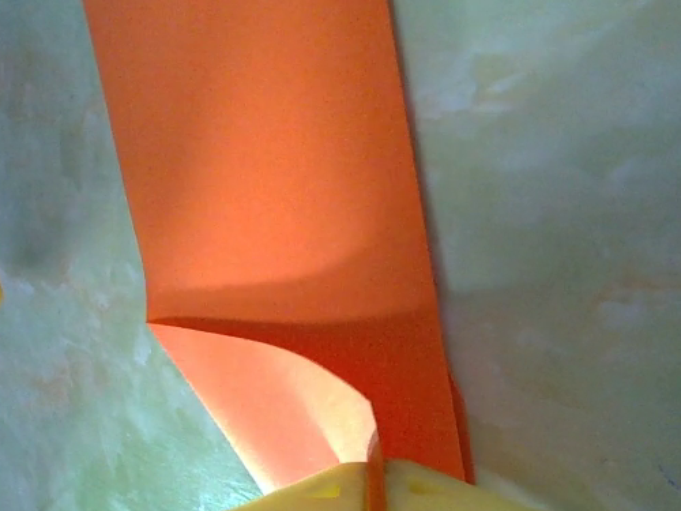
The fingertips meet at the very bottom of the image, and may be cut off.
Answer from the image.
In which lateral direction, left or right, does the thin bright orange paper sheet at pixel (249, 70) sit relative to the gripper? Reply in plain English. Relative to the end effector, the thin bright orange paper sheet at pixel (249, 70) falls on the left.
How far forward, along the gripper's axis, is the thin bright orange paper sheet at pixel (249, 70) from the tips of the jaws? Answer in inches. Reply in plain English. The forward distance from the fingertips along the gripper's axis to the thin bright orange paper sheet at pixel (249, 70) is 2.1 in.
